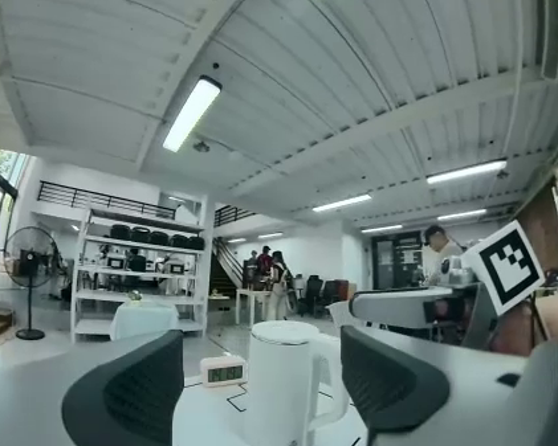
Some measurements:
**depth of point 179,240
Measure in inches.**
Around 115.3 inches.

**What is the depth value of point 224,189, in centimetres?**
Roughly 405.6 centimetres from the viewpoint.

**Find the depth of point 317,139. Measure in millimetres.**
Depth: 2585 millimetres.

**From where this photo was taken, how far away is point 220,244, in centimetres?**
Approximately 600.5 centimetres.

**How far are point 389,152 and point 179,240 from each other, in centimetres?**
Just about 345.8 centimetres.

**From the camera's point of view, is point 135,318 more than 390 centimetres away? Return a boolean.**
False

